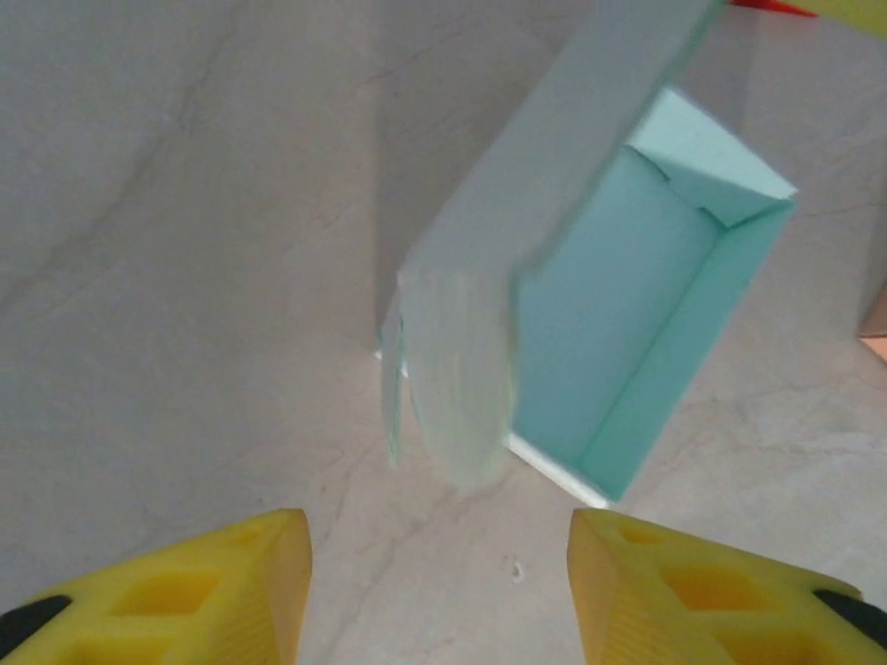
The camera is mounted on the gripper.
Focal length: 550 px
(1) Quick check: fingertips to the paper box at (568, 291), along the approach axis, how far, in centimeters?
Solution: 15.9cm
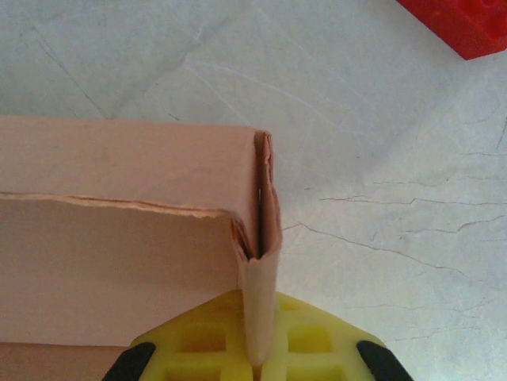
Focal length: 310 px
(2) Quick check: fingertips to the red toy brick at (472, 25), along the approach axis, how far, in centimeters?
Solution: 7.8cm
